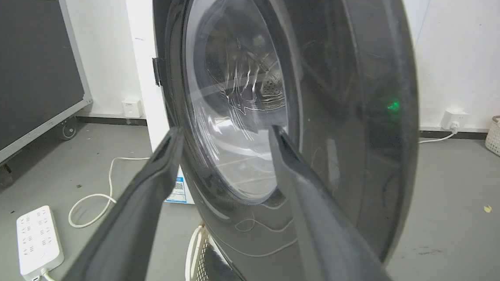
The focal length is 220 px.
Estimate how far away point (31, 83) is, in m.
0.844
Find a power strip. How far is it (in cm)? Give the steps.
Position in the image: (41, 255)
Edges: (18, 249), (59, 238)
Size in pixels = √((59 - 18)² + (249 - 238)²) = 42 px
Real size ≈ 10.8 cm
Distance = focal length · real size / size in pixels = 220 · 10.8 / 42 = 56.6 cm
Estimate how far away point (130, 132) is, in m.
1.180
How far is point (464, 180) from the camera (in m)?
0.809
